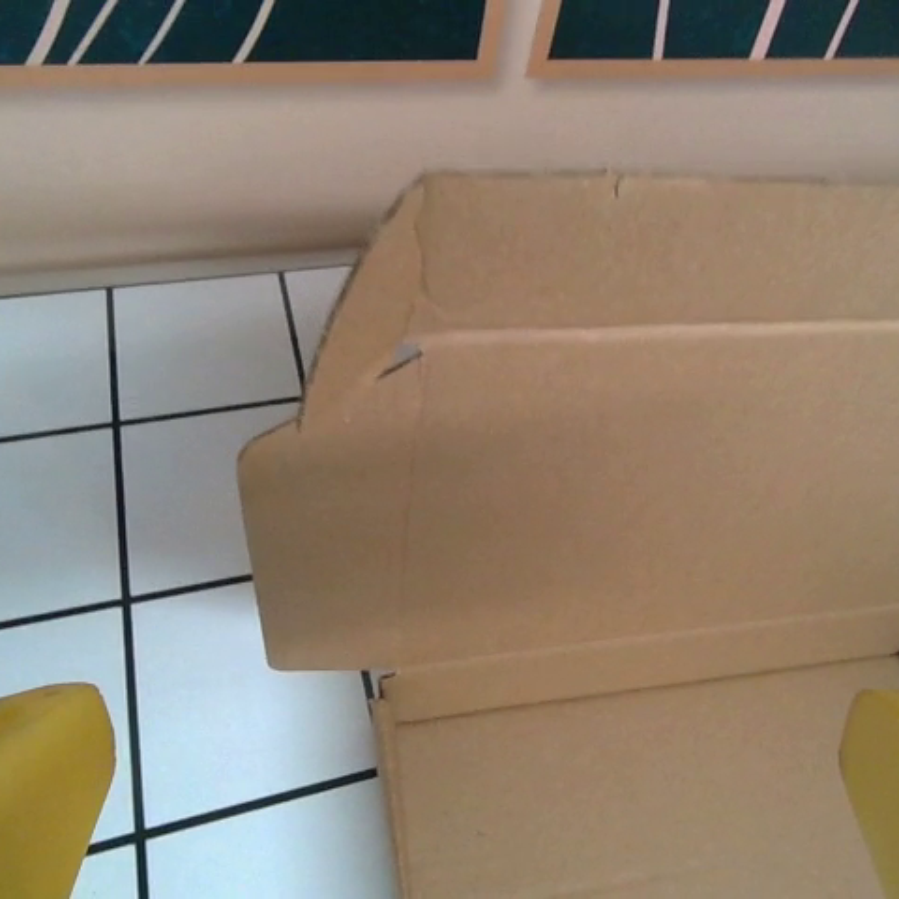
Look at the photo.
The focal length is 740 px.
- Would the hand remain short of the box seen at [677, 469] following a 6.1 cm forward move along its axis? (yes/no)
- Yes.
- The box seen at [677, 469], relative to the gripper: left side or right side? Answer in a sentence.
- In this image, the box seen at [677, 469] sits on the gripper's right.
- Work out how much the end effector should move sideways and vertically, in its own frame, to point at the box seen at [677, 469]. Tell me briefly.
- You'd move 6.1 cm to the right and 3.1 cm down.
